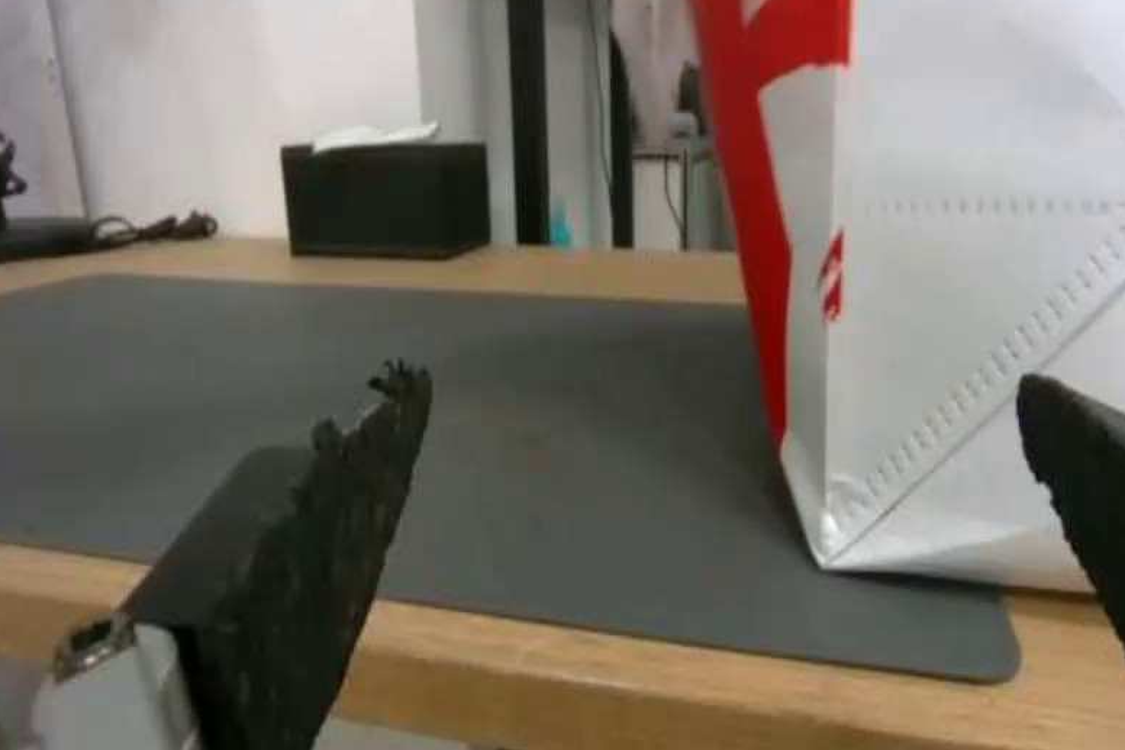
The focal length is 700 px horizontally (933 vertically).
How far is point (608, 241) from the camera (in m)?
1.540
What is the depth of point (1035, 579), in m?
0.252
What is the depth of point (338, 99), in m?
0.905
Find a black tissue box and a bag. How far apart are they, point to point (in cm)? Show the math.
Black tissue box: at (370, 200), depth ≈ 78.7 cm
Bag: at (1037, 113), depth ≈ 22.2 cm
Offset across the image ≈ 46.3 cm
Depth offset = 78.7 - 22.2 = 56.5 cm
Distance = √(offset across the image² + depth offset²) = √(46.3² + 56.5²) = 73.0 cm
